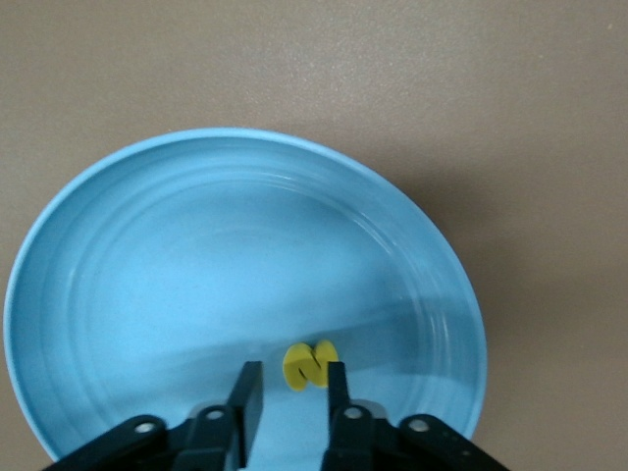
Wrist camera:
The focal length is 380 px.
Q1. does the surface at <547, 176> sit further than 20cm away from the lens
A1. Nope.

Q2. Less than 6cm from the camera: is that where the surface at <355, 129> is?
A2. Nope.

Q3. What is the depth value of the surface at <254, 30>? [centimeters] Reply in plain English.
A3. The surface at <254, 30> appears at a camera distance of 14.4cm.

